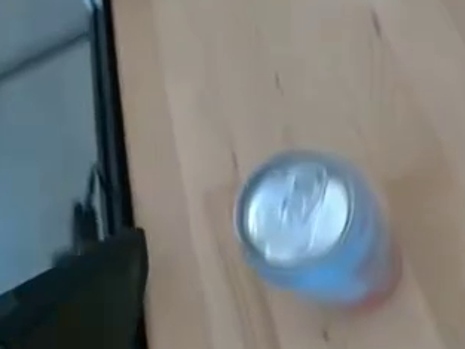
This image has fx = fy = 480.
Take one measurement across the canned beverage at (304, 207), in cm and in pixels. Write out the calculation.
Actual span: about 7.7 cm
Endpoints: (287, 152), (335, 303)
Span in the image = sqrt((335 - 287)^2 + (303 - 152)^2) = 158 px
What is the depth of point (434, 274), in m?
0.292
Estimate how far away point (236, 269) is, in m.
0.339
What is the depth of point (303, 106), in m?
0.373
